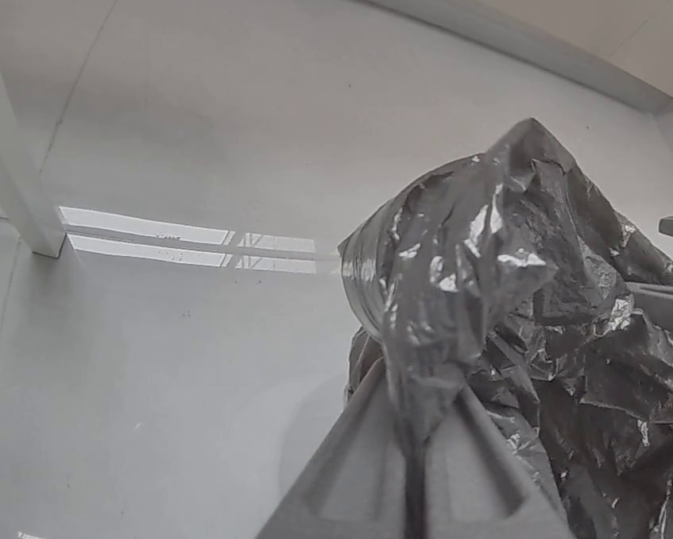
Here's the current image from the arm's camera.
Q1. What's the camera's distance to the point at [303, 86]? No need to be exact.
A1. Depth: 0.49 metres.

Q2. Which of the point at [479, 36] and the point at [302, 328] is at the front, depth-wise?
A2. The point at [302, 328], by the look of it.

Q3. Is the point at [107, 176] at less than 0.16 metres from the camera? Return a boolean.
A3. False

